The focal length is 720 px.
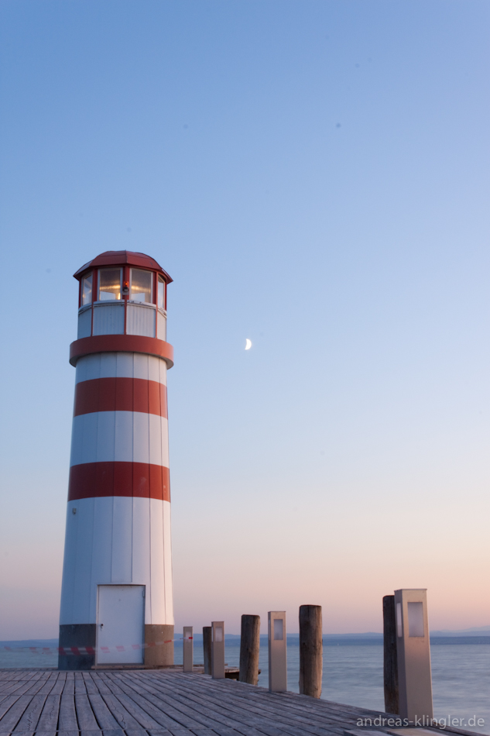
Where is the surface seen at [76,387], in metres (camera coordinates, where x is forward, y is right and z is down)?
(17.64, -4.12, 0.48)

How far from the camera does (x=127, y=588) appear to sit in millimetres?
15906

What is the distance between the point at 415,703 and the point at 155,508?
11187 mm

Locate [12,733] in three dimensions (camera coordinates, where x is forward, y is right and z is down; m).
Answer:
(6.09, -1.96, 3.08)

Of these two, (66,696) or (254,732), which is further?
(66,696)

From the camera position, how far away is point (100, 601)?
15.7 m

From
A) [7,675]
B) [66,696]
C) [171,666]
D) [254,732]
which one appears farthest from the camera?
[171,666]

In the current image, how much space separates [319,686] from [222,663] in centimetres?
285

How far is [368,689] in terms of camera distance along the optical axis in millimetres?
51594

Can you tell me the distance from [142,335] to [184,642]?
699 centimetres

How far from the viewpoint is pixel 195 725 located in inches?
256

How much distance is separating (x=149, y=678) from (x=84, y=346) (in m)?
7.77

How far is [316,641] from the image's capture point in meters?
10.1

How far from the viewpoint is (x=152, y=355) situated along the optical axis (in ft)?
57.5

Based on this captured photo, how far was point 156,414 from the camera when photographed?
17281 mm

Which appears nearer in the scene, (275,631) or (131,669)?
(275,631)

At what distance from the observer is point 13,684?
37.1 ft

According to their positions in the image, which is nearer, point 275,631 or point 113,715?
point 113,715

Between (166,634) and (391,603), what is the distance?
906cm

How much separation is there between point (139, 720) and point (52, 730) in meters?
0.91

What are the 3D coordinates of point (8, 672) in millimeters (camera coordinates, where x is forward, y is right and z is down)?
(14938, -4876, 6275)

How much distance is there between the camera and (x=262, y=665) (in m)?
78.9

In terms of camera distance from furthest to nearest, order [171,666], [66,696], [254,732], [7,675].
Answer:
[171,666], [7,675], [66,696], [254,732]
